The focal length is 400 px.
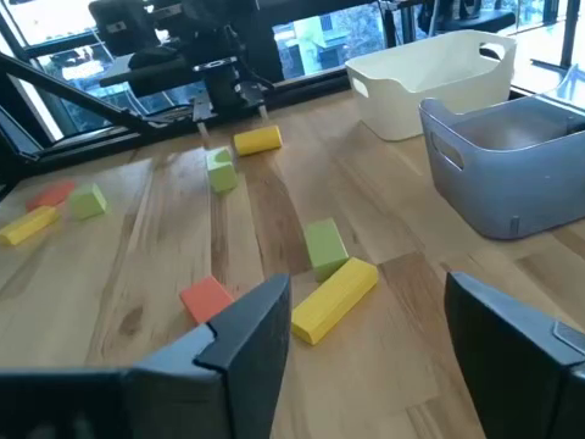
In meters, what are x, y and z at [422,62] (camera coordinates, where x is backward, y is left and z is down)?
(-0.573, -0.195, -0.235)

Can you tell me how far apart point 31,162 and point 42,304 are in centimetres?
41.7

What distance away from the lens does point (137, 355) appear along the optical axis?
29.8cm

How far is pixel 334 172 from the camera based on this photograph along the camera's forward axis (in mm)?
461

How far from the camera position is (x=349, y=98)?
0.681 m

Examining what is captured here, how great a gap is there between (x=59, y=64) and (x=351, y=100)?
330.4cm

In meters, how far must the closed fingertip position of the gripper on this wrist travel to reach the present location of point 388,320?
0.171

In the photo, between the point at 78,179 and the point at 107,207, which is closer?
the point at 107,207

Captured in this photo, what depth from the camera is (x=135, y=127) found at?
2.319ft

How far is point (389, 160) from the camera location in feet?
1.495

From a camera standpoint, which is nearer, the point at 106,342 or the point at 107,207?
the point at 106,342

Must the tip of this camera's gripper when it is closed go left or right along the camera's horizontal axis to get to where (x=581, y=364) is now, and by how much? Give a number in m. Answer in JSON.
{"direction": "right", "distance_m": 0.022}

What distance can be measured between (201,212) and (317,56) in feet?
7.667

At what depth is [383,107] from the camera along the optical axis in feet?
1.511

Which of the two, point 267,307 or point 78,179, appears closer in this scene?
point 267,307

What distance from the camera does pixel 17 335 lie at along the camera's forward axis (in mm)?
351

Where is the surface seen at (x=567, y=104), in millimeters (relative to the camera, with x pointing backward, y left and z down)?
(-389, -292, -123)

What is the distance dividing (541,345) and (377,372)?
0.611 ft

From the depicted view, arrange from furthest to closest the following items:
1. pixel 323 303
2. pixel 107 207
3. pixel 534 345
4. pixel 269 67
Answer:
pixel 269 67, pixel 107 207, pixel 323 303, pixel 534 345

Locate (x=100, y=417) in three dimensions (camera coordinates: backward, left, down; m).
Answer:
(-0.038, 0.017, 0.018)

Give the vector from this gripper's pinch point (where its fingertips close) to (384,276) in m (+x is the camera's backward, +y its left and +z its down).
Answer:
(-0.193, -0.049, 0.025)

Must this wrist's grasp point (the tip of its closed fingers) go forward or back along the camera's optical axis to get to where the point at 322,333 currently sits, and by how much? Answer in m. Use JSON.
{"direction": "forward", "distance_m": 0.156}

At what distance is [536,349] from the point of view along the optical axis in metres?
0.062

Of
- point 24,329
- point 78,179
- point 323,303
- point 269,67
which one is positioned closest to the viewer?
point 323,303

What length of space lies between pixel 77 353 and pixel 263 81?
56.3cm

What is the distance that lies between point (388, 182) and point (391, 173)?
0.019 m

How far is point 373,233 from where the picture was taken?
0.348 meters
